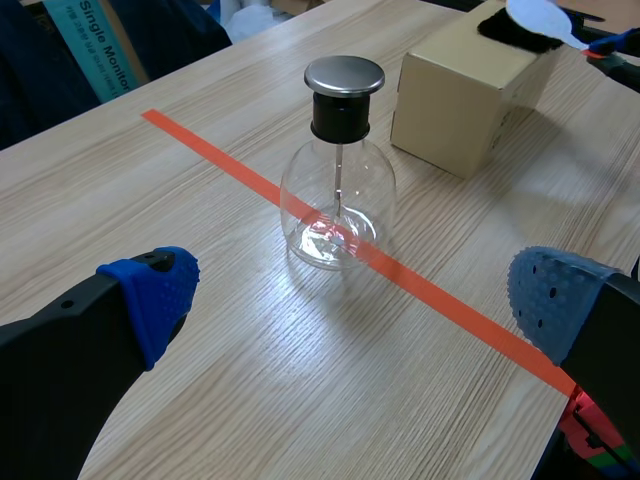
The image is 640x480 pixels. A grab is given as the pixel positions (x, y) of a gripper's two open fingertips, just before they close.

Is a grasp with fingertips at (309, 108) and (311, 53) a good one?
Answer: No

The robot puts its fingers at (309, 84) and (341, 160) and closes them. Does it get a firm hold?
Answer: Yes

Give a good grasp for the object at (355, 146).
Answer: [[289, 118], [396, 119]]

